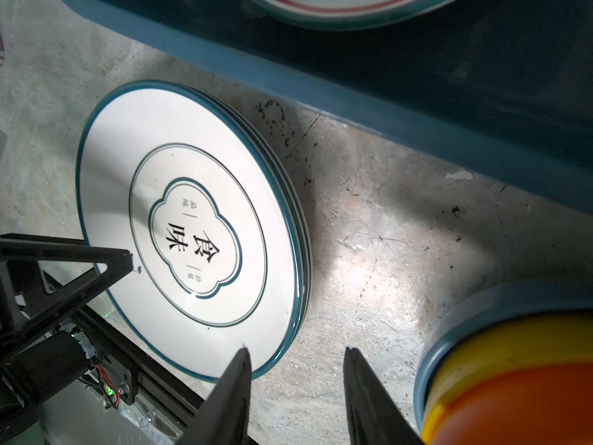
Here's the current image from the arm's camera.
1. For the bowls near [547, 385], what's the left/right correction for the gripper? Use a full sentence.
The sideways correction needed to align the end effector with the bowls near [547, 385] is 6.8 centimetres right.
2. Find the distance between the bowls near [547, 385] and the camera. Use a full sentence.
As far as I can tell, the bowls near [547, 385] are 6.7 centimetres from the camera.
